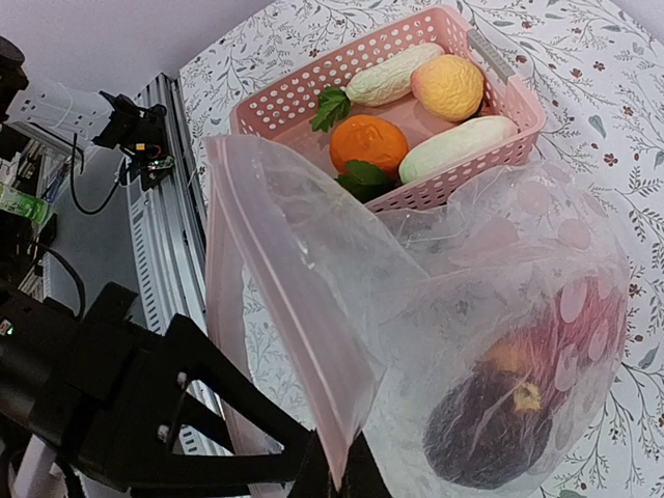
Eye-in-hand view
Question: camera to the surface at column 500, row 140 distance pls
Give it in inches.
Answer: 11.7 inches from the camera.

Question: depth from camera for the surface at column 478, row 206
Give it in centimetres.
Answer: Depth: 32.6 centimetres.

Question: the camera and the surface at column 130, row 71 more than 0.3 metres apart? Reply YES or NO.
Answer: YES

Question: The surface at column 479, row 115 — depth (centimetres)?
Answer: It's 35.0 centimetres away.

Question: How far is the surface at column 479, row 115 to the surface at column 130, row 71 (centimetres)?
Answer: ~71.5 centimetres

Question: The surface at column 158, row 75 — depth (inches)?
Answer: 26.4 inches, roughly.

